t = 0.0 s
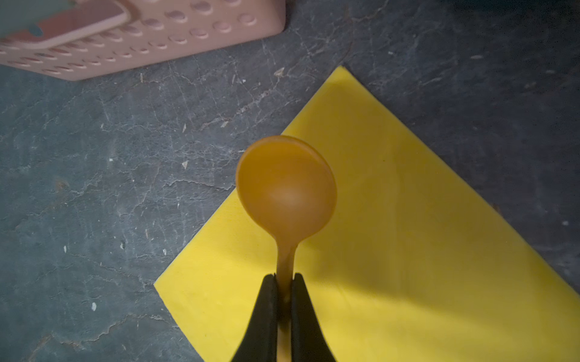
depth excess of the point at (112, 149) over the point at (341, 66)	2.3 in
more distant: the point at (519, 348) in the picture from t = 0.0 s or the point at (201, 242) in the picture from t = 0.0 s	the point at (201, 242) in the picture from t = 0.0 s
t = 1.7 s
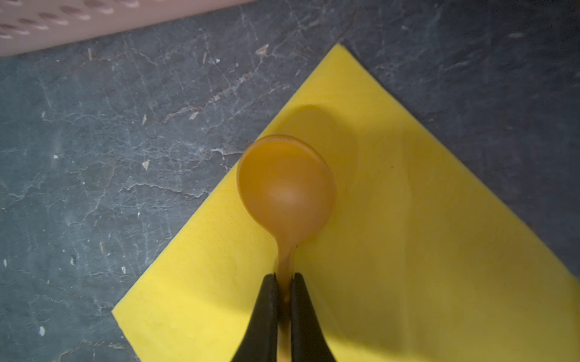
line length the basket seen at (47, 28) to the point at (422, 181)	7.7 in
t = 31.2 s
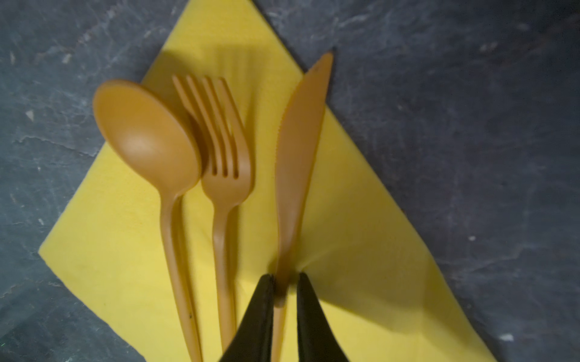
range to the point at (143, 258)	4.5 in
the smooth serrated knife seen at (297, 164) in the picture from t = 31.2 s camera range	3.0 in
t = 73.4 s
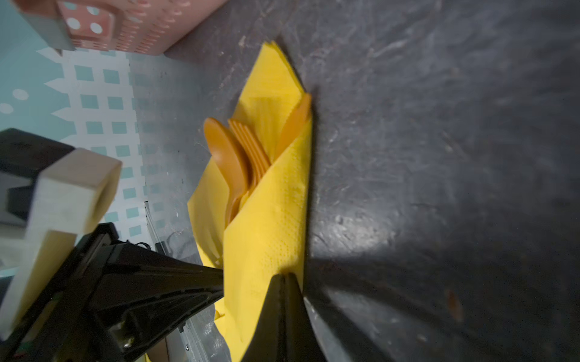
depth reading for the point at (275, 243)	3.6 in
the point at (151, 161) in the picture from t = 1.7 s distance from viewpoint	4.7 in
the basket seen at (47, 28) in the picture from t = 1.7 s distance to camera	4.1 in
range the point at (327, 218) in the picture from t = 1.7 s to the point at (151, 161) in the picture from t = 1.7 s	4.1 in
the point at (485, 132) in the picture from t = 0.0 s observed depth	3.7 in
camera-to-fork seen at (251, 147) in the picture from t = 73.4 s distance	4.0 in
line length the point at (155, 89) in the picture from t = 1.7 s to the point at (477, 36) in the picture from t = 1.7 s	5.9 in
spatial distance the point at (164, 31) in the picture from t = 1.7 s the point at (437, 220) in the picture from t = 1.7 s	6.2 in
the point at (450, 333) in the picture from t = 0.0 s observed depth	4.0 in
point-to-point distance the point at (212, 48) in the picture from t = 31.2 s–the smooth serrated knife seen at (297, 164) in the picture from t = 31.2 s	1.9 in
